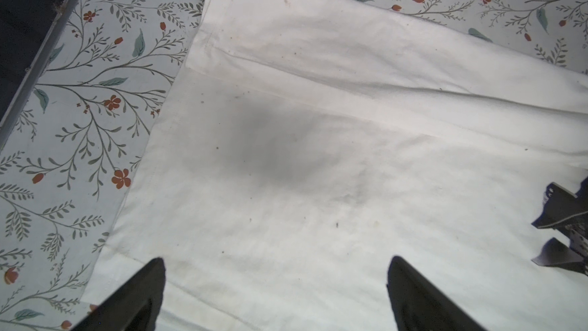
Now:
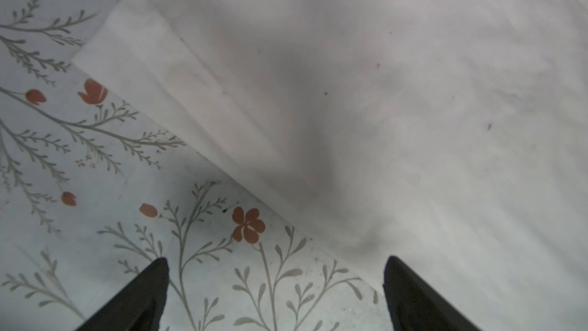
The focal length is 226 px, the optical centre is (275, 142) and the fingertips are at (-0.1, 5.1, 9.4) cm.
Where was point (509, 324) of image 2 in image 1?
out of view
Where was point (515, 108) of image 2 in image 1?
[351, 204]
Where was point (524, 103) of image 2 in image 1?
[356, 198]
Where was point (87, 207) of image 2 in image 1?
out of view
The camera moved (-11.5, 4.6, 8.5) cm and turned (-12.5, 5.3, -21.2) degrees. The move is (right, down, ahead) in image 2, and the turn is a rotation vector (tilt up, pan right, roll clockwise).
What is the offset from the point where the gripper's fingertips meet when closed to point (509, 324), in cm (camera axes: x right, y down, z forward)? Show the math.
In image 1: out of view, so can't triangulate
Depth: about 14.6 cm
Right of the camera: about 15.2 cm
Down from the camera: about 11.1 cm
From the fingertips = (right, down, depth) - fingertips = (15.2, 11.1, 14.6) - (-0.1, 5.1, 9.4) = (15.3, 6.0, 5.2) cm
If I closed now, would that point be between the fingertips? no
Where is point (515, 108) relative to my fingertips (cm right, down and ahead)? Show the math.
In image 1: (351, 204)
Lens distortion: small
With the camera's turn undone = (351, 204) rotated by (12.5, -5.3, 21.2) degrees = (309, 171)
Disparity in x = 309 - 515 = -206 px
Pixels from centre = 309 - 275 = 34 px
Depth = (focal length * move right - pixels from centre * move ahead) / disparity = (226 * (-11.5) - 34 * 8.5) / (-206) = (-2599 - 289) / (-206) = -2888 / (-206) = 14.0 cm
Right of the camera: about 15.0 cm
Down from the camera: about -2.0 cm
From the fingertips = (right, down, depth) - fingertips = (15.0, -2.0, 14.0) - (-0.1, 5.1, 9.4) = (15.1, -7.1, 4.6) cm
If I closed now, would that point be between the fingertips? no
